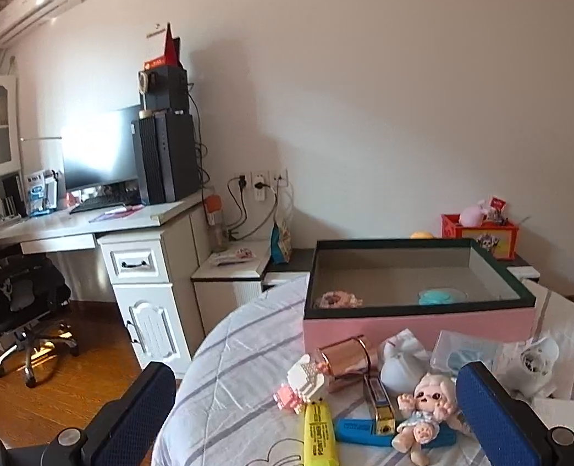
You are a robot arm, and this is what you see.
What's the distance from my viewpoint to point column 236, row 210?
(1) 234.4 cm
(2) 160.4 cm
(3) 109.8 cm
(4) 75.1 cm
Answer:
(2)
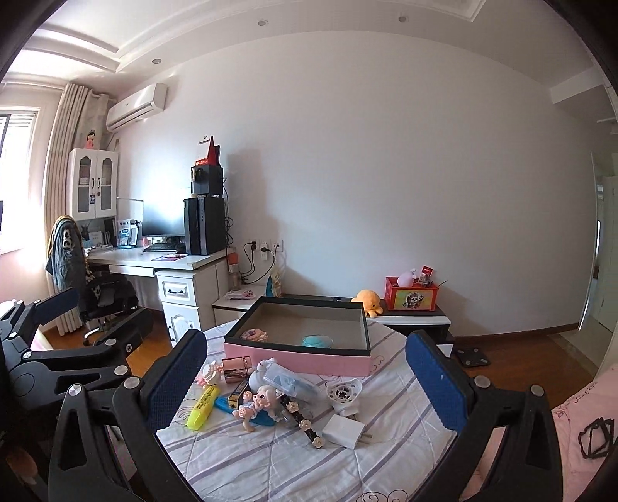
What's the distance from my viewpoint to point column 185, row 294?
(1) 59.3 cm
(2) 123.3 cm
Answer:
(2)
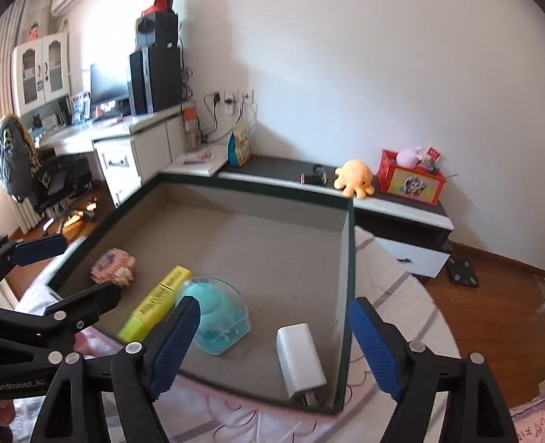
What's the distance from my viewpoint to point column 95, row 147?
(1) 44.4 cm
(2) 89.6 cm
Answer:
(2)
